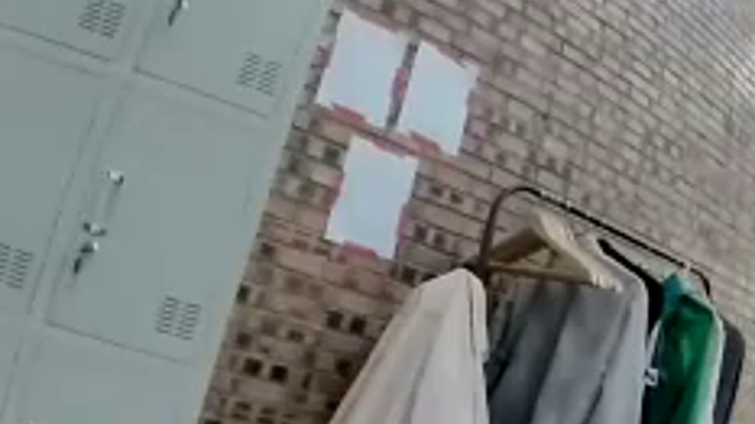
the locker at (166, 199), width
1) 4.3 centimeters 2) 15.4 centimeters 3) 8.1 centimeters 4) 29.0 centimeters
4

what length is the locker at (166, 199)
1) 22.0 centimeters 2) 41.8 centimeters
2

